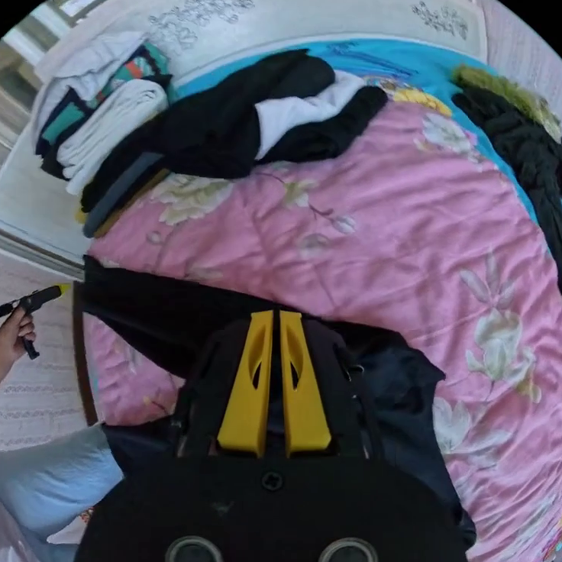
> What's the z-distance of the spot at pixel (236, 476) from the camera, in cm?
That's 3.8 cm.
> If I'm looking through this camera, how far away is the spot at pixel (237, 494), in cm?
I'd estimate 3.3 cm.
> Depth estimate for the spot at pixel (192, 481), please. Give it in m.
Close to 0.035 m.
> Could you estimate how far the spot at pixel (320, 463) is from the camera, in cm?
Approximately 4.1 cm.
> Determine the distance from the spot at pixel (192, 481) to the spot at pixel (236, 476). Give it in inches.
Estimated: 0.5 in.
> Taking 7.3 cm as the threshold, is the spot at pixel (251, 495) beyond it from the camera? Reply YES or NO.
NO
